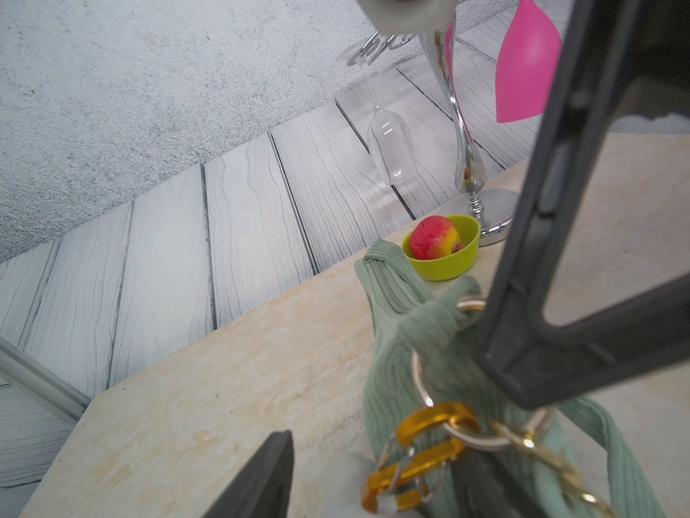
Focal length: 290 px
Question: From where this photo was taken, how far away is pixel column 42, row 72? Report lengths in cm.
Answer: 49.3 cm

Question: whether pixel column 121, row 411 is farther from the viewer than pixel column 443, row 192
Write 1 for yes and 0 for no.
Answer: 0

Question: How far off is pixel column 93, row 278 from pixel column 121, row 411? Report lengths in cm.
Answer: 22.1 cm

